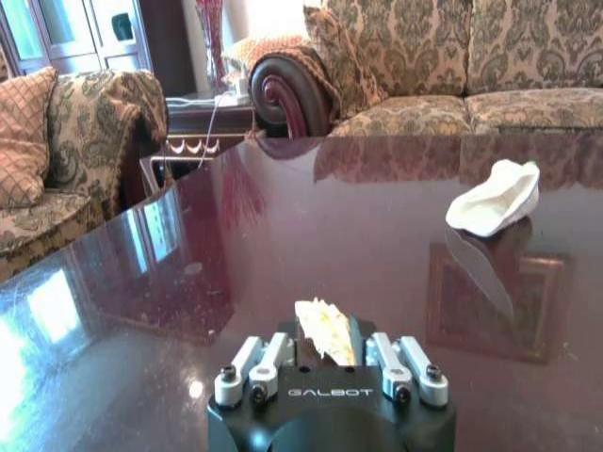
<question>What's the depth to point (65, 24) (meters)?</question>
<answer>2.243 meters</answer>
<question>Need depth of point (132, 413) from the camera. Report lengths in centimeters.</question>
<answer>19.8 centimeters</answer>
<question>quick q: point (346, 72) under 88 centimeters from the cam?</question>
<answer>Nope</answer>
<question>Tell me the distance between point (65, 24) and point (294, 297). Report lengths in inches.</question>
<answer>113.5 inches</answer>
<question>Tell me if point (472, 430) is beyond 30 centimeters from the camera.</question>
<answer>Nope</answer>
